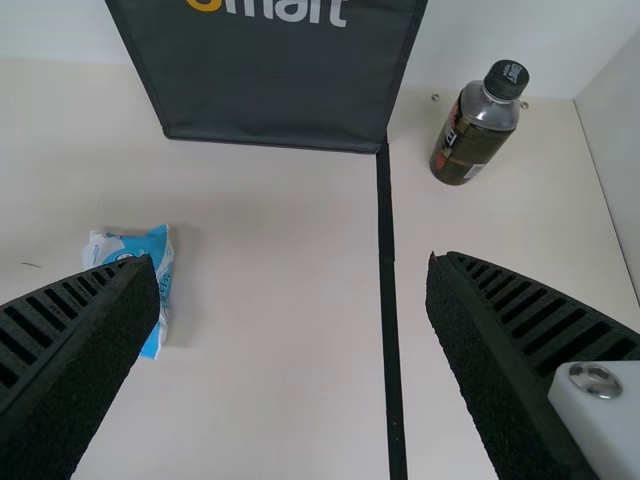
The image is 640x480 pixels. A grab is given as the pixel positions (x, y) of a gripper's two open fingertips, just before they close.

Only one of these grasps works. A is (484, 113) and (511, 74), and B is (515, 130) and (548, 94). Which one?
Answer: A

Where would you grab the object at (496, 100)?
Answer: [[467, 75], [530, 95]]

